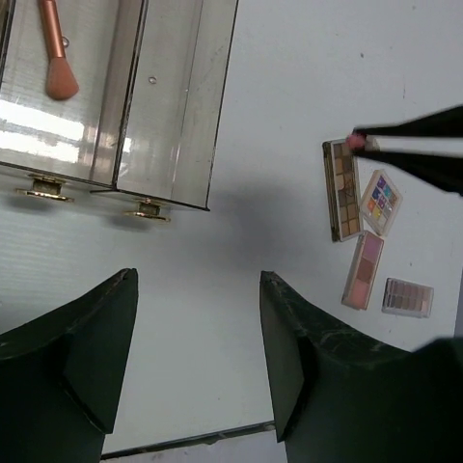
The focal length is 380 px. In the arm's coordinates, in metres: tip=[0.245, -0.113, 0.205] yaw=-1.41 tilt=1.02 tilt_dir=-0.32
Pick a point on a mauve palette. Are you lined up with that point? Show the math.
Mauve palette: pixel (367, 258)
Spot straight below the gripper: (63, 250)
Error right in the picture ≈ 0.406 m
Error up in the picture ≈ -0.027 m
Picture right, in the arm's axes = (cos(yaw), sin(yaw)) = (cos(-1.41), sin(-1.41)) = (0.160, -0.987)
Picture up, in the arm's axes = (-sin(yaw), cos(yaw)) = (0.987, 0.160)
Move = error right × picture right + error up × picture up = 0.406 × (0.160, -0.987) + (-0.027) × (0.987, 0.160) = (0.038, -0.405) m
Goal = tip + move = (0.245, -0.113) + (0.038, -0.405) = (0.283, -0.518) m
Distance to move = √(0.038² + (-0.405)²) = 0.407 m
Lined up (within 0.02 m)? 0.407 ≥ 0.02, so no
